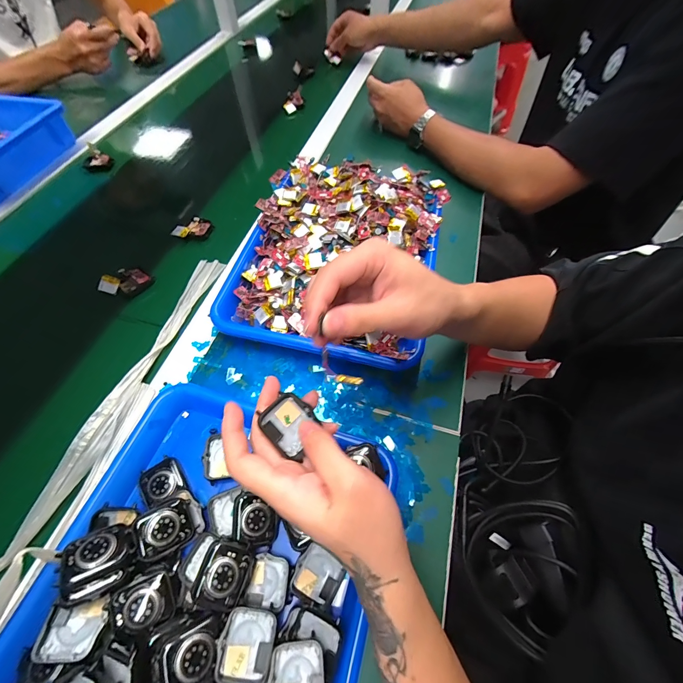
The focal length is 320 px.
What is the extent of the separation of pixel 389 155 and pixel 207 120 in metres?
1.251

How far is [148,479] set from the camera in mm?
293

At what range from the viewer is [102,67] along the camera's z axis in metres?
0.714

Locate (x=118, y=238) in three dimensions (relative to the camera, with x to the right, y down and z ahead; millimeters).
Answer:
(-782, -363, 1116)

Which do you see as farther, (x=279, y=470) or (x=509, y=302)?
(x=509, y=302)

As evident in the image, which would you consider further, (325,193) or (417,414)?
(325,193)

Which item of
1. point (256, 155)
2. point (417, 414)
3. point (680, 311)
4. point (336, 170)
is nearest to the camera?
point (680, 311)

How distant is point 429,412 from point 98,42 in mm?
997

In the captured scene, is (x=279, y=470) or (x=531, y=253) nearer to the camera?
(x=279, y=470)

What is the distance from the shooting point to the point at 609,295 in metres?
0.286

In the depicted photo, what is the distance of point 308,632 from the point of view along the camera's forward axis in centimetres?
23.8

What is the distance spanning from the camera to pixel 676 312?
0.235 meters

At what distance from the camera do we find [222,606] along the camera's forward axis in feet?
0.787

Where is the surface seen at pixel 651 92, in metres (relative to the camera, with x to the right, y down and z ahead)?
(0.362, -0.290, 0.371)

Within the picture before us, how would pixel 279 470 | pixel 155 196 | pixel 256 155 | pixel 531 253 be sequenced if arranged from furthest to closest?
1. pixel 256 155
2. pixel 155 196
3. pixel 531 253
4. pixel 279 470

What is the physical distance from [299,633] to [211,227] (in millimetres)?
490

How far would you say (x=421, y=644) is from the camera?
187 mm

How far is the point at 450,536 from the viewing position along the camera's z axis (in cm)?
28.7

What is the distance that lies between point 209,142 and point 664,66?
1.686 metres

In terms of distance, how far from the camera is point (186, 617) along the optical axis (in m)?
0.238

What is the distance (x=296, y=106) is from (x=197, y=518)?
776mm

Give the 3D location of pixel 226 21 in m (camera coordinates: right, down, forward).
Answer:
(-0.313, -0.871, 0.867)

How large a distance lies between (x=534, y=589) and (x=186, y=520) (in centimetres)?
34.5
